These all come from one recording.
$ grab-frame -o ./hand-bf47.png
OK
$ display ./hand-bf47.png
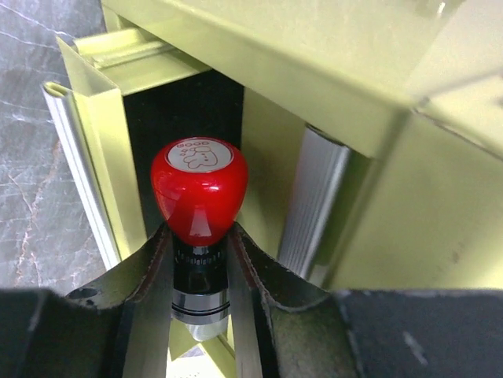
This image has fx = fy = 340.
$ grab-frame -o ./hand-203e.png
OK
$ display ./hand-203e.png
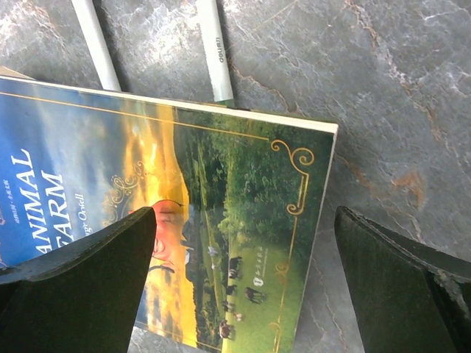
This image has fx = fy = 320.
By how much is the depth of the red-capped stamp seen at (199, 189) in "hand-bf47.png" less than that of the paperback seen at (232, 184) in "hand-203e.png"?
0.9 inches

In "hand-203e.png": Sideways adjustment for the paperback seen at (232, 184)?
0.2 inches left

